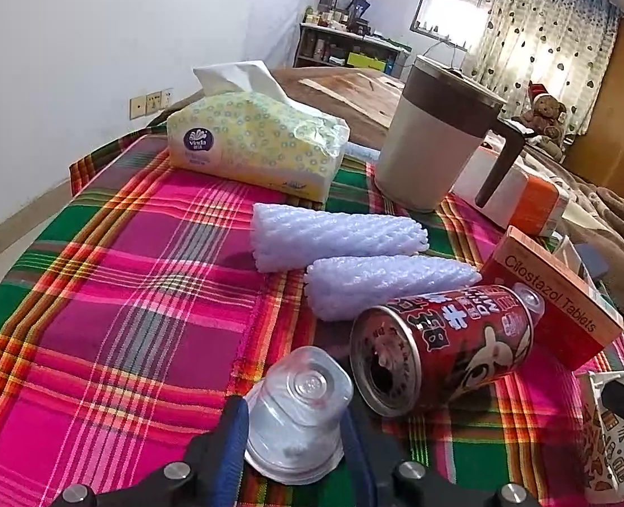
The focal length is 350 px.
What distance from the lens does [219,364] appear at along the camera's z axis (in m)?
0.139

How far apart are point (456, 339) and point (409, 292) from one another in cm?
5.0

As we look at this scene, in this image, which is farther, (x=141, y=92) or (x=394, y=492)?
(x=141, y=92)

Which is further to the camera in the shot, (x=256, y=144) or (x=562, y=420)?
(x=256, y=144)

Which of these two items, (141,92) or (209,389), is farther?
(141,92)

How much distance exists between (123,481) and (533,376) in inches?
9.18

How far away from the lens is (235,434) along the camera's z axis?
0.089m

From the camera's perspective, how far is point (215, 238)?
8.05 inches

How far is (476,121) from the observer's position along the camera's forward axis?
9.76 inches

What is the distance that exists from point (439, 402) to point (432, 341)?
2.6 cm

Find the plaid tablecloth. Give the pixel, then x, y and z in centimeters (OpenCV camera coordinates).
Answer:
[130,327], at (-8.3, 3.1, 14.1)

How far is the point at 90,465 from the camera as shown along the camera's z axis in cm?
9.0

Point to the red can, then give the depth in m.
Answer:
(445, 348), 0.119 m

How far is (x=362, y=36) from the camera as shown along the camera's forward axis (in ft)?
6.678

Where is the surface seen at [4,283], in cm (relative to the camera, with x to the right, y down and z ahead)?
(-17.3, 0.7, 13.9)

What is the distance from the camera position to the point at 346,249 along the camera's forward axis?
18.2 cm

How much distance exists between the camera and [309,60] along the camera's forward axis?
7.201ft

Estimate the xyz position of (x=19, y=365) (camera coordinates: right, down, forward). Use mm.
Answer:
(-131, 43, 108)

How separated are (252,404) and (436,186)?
25.4 cm
